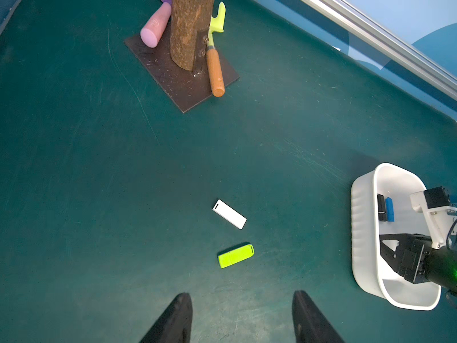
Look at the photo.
Question: Give me the fingertip distance to the pink cylinder seen at (x=152, y=30).
[1] 0.355 m [2] 0.749 m
Answer: [1] 0.355 m

Question: tcp to the brown base plate seen at (x=186, y=88) along the approach axis, how far
[1] 0.159 m [2] 0.290 m [3] 0.527 m [4] 0.088 m
Answer: [2] 0.290 m

Question: For the brown base plate seen at (x=186, y=88), what's the left/right correction for the gripper?
[1] right: 0.096 m [2] left: 0.096 m
Answer: [2] left: 0.096 m

